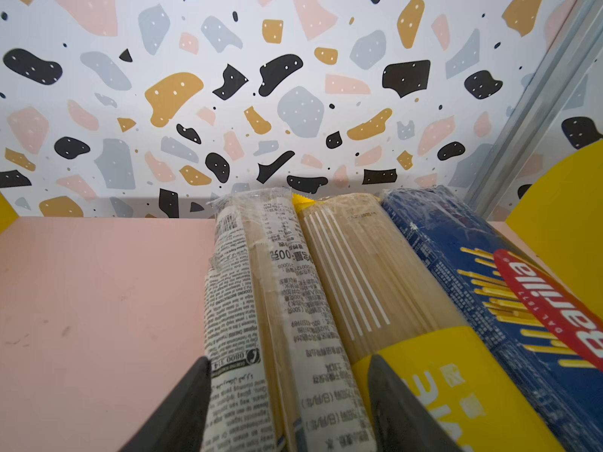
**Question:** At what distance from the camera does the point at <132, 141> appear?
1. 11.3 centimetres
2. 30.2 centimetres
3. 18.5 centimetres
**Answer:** 2

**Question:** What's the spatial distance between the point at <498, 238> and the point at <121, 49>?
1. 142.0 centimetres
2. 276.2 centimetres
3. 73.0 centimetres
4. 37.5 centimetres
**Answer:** 4

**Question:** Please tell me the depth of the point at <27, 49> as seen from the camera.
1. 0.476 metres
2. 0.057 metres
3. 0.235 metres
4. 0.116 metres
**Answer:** 3

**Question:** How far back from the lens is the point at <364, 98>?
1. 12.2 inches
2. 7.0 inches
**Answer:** 1

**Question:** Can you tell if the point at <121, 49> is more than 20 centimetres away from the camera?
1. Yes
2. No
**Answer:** 1

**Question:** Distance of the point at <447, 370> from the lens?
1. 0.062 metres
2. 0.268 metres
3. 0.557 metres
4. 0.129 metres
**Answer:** 4

